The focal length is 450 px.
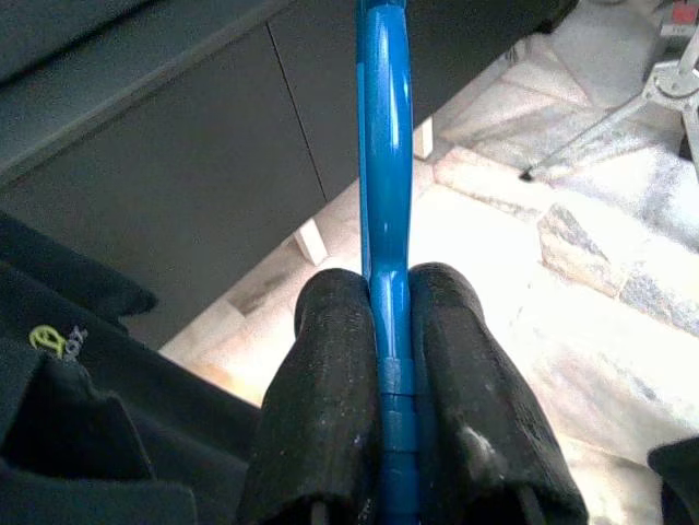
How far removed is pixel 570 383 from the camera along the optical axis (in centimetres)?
73.8

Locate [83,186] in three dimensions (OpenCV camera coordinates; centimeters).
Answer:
(-29.2, -8.2, 46.6)

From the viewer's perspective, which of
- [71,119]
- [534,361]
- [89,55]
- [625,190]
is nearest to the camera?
[71,119]

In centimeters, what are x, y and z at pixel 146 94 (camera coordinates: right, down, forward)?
(-22.6, -18.1, 46.9)

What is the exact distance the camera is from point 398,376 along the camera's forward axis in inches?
3.07

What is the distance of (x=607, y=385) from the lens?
0.727 metres

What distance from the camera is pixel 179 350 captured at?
90.7cm

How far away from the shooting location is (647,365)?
733 mm

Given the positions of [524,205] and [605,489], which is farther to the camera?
[524,205]

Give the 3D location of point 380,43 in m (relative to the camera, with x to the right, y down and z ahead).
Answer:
(0.005, -0.045, 0.090)

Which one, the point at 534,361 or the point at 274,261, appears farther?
the point at 274,261

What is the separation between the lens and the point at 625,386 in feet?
2.367

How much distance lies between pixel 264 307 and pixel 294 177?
1.167ft

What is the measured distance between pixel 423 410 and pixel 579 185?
3.416 feet

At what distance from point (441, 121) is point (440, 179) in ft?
0.712

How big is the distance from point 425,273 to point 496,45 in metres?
0.948

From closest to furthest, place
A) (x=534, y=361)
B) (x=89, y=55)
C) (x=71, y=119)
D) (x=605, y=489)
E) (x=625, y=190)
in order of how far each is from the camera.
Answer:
(x=71, y=119) < (x=89, y=55) < (x=605, y=489) < (x=534, y=361) < (x=625, y=190)

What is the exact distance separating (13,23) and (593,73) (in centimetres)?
125.3

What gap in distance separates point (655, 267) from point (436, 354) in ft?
3.091

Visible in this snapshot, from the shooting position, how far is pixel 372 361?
6.8 cm

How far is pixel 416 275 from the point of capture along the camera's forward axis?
0.095 metres

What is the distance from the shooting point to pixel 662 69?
66.0 cm

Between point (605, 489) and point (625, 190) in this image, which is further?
point (625, 190)
